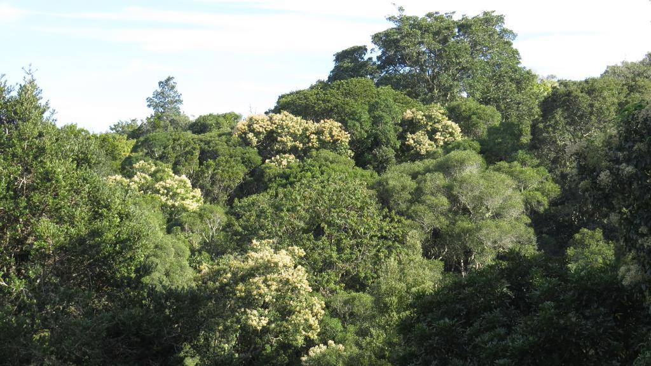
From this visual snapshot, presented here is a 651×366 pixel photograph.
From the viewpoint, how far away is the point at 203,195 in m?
44.0

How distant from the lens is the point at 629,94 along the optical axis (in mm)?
37344

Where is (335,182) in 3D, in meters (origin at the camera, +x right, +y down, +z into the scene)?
(0.49, -0.03, 30.42)

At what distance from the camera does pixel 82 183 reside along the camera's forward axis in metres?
17.7

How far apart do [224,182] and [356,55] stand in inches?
998

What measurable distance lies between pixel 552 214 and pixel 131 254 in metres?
23.9

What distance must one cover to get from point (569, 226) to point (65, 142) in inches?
1025

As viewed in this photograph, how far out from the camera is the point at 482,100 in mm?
52062

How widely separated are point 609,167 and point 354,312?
13.9 meters

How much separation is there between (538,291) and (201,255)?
18957 mm

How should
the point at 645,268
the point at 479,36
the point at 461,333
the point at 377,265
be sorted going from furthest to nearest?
1. the point at 479,36
2. the point at 377,265
3. the point at 461,333
4. the point at 645,268

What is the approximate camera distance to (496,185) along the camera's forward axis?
31828 mm

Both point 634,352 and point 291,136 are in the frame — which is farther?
point 291,136

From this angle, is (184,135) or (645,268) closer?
(645,268)

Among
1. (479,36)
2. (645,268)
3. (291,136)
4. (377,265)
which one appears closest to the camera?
(645,268)

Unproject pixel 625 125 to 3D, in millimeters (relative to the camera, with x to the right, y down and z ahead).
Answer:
(4836, -933, 10477)

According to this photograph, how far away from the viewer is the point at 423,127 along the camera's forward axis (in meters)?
44.4

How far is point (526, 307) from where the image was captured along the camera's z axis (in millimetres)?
12484

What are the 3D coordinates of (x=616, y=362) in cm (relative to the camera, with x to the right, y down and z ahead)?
(473, 291, 1054)

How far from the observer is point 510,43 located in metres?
58.9

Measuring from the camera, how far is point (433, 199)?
3127 centimetres

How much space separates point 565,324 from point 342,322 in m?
13.4

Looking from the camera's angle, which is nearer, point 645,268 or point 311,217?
point 645,268
